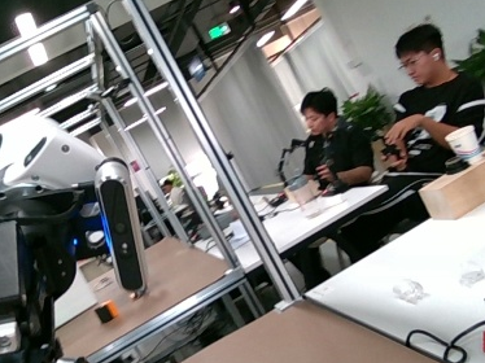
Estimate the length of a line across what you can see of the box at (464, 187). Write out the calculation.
Physical size ≈ 9.7 cm
Endpoints: (457, 174), (475, 207)
Size in the image = √((475 - 457)² + (207 - 174)²) = 38 px
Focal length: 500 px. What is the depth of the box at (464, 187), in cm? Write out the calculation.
Distance from the camera = focal length × physical size / size in the image = 500 × 9.7 / 38 = 127.6 cm
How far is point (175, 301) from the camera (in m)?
2.001
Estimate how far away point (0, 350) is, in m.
0.381
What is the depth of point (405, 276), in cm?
111.3
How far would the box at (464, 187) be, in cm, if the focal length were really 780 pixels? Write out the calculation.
Distance from the camera = focal length × physical size / size in the image = 780 × 9.7 / 38 = 199.1 cm
